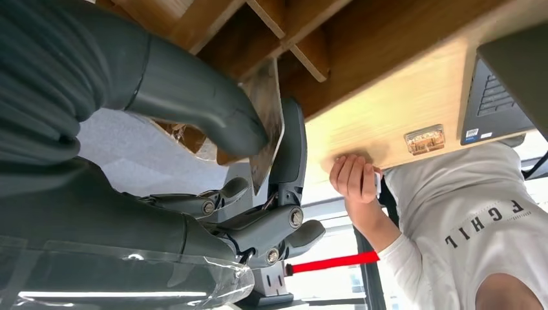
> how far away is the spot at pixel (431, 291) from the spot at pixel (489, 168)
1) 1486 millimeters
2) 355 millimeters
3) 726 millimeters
2) 355 millimeters
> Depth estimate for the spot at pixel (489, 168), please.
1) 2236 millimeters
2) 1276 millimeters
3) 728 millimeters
3) 728 millimeters
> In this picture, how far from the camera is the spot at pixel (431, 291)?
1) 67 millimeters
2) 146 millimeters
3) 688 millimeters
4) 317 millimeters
3) 688 millimeters
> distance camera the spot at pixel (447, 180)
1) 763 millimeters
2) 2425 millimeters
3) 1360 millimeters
1) 763 millimeters
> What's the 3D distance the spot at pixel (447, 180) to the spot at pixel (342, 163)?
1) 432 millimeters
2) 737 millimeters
1) 432 millimeters
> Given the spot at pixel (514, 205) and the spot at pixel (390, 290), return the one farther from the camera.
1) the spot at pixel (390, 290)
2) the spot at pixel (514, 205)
1) the spot at pixel (390, 290)
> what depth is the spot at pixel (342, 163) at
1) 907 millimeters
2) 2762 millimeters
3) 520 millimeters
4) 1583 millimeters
3) 520 millimeters
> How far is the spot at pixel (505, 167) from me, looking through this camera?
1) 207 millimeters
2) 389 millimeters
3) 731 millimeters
3) 731 millimeters
